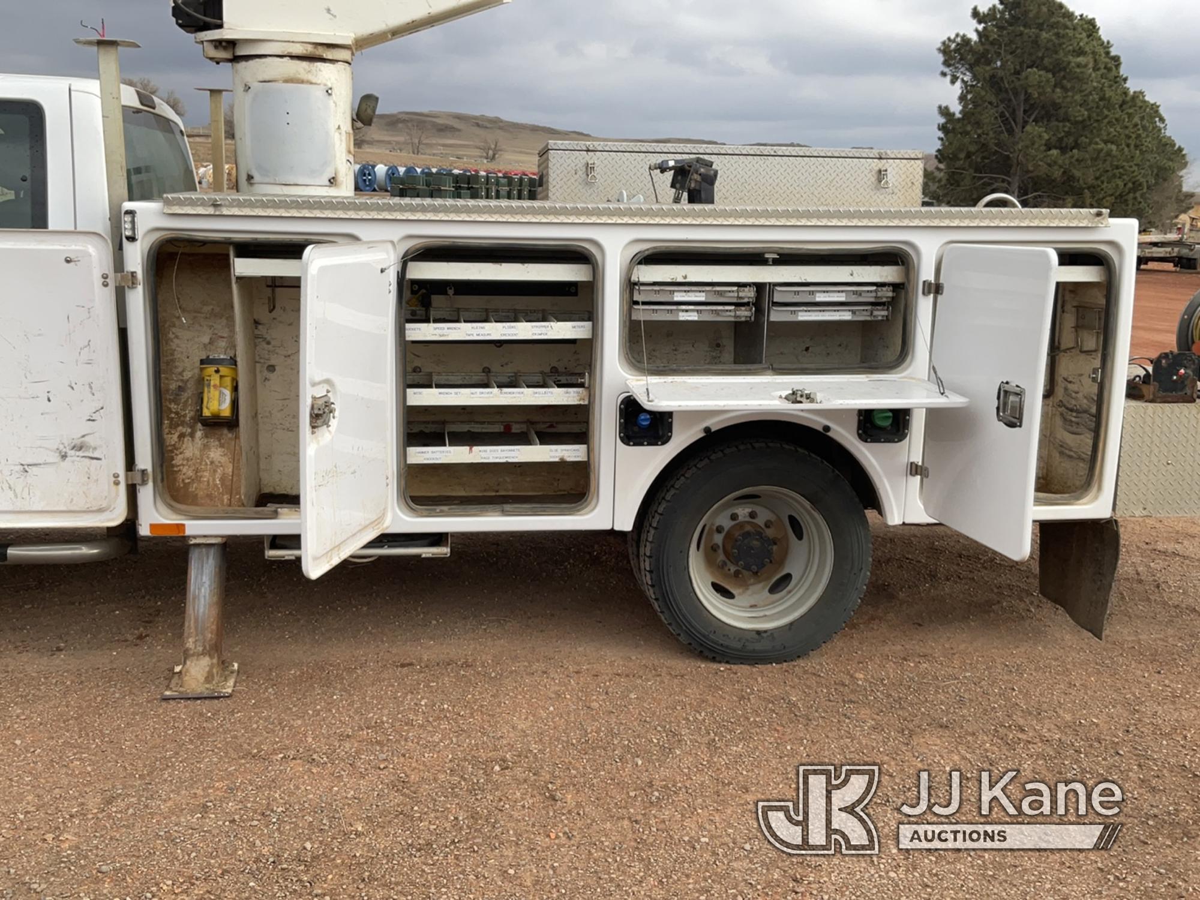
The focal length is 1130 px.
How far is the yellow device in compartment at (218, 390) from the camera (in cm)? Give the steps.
Edge pixels: (219, 356), (218, 424)
Actual size ≈ 27.2 cm
Size in pixels = √((219 - 218)² + (424 - 356)²) = 68 px
Distance from the camera = focal length × actual size / size in pixels = 1130 × 27.2 / 68 = 452.0 cm
